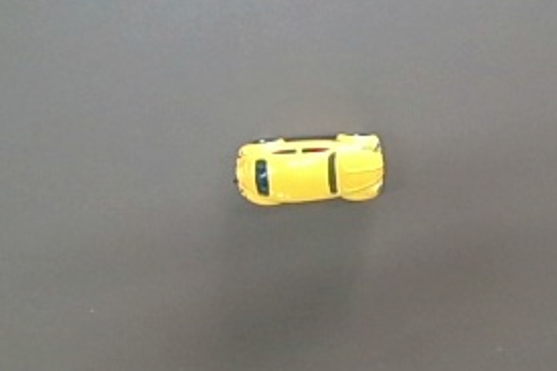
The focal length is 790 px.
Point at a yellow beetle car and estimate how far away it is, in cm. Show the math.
Pixel: (288, 169)
Edge pixels: (235, 172), (383, 165)
Apparent size = sqrt((383 - 235)^2 + (172 - 165)^2) = 148 px
Physical size: about 10.5 cm
Distance = focal length * physical size / apparent size = 790 * 10.5 / 148 = 56.0 cm
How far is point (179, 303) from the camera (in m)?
0.60
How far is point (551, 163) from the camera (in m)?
0.58
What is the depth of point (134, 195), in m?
0.58
